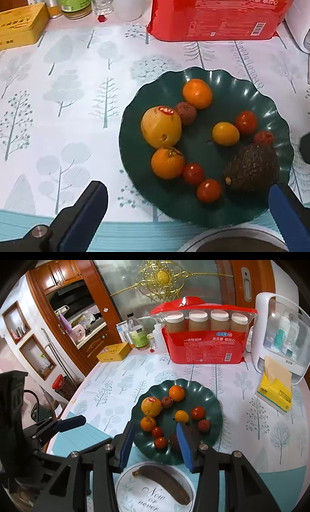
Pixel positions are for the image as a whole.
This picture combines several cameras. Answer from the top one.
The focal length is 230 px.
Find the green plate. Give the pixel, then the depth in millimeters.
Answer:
(220, 105), 347 millimeters

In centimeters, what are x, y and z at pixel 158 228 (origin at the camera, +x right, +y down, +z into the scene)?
(0.1, 12.4, 26.1)

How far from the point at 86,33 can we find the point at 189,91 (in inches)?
10.88

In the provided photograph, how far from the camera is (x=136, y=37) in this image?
0.439 metres

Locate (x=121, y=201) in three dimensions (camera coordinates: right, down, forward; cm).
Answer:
(-4.3, 9.4, 27.8)

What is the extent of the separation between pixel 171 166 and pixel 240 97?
0.168 metres

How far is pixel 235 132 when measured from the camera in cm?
29.3

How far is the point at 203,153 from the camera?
0.305m

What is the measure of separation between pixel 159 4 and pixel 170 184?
0.289m

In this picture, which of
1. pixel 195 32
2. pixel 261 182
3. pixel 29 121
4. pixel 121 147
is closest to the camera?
pixel 261 182

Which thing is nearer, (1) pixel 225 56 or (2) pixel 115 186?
(2) pixel 115 186

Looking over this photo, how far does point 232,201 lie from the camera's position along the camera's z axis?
0.270 meters

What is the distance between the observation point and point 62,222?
8.5cm

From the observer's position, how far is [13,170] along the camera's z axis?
291 mm

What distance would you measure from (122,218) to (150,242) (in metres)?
0.044

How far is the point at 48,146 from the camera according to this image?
314mm

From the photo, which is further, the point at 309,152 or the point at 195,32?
the point at 195,32

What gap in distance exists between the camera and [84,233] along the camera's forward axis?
9.0 cm
